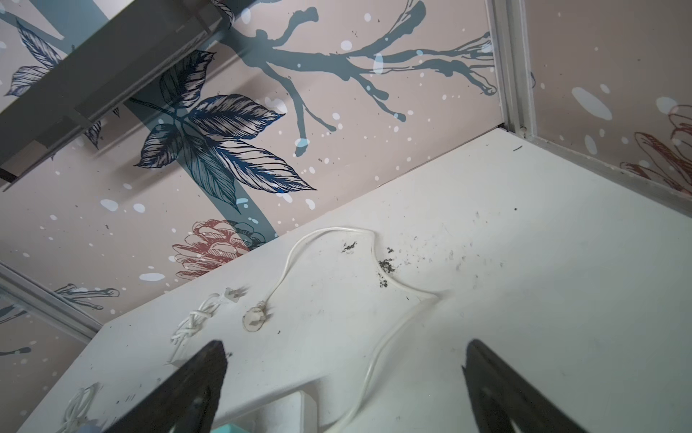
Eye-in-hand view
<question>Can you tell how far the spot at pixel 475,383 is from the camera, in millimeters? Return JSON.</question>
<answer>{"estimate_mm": 86}</answer>
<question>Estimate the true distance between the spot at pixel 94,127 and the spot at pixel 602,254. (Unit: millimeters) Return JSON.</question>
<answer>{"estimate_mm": 796}</answer>
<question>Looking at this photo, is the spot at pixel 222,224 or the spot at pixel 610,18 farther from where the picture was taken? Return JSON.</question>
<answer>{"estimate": "spot at pixel 222,224"}</answer>
